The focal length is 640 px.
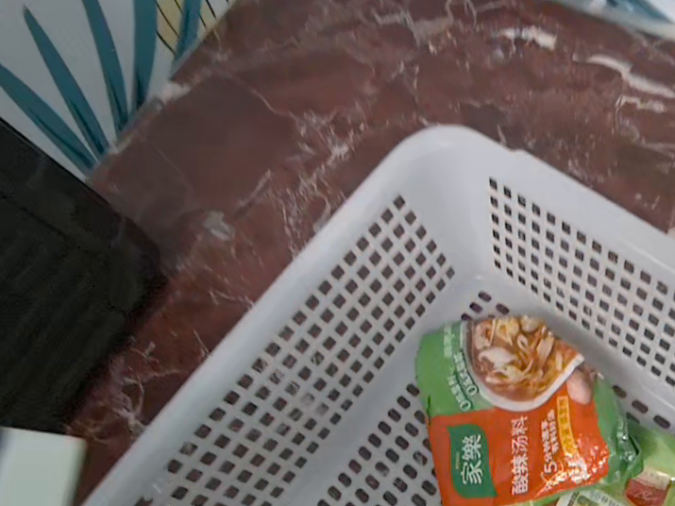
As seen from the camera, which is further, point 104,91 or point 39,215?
point 104,91

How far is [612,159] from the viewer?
44.2 centimetres

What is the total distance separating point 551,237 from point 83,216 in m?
0.297

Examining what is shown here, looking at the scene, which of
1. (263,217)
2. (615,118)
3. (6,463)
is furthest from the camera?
(263,217)

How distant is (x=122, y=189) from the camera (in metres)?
0.612

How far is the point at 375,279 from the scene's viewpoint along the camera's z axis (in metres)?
0.398

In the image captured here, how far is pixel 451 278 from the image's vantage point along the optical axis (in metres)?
0.428

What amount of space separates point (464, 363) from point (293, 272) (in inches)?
4.69

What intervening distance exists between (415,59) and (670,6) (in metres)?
0.217

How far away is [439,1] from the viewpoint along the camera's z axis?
0.579 m

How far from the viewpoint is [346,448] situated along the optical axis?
42.1 centimetres

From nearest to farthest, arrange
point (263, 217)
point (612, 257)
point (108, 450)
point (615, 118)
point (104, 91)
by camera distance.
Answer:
point (612, 257), point (615, 118), point (108, 450), point (263, 217), point (104, 91)

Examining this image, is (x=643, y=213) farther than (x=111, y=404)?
No

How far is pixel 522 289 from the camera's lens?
0.410m

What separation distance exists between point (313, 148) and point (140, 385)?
0.209 meters

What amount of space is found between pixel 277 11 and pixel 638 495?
508mm

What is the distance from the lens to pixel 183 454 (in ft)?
1.206

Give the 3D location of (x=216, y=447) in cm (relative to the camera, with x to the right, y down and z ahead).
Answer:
(-6.0, 10.0, 37.7)

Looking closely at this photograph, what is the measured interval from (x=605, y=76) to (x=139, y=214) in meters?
0.388

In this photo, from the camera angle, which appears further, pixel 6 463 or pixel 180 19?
pixel 180 19

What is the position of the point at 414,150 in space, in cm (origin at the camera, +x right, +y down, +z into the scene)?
(4.7, -5.5, 37.9)

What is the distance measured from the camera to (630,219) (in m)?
0.305

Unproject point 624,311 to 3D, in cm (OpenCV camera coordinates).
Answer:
(16.0, 3.0, 33.2)
